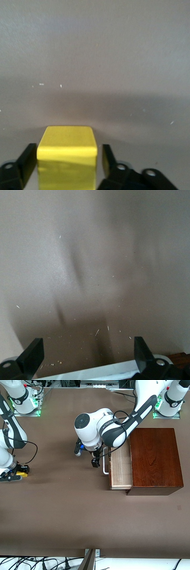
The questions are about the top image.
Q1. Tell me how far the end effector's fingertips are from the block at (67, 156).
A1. about 1.7 inches

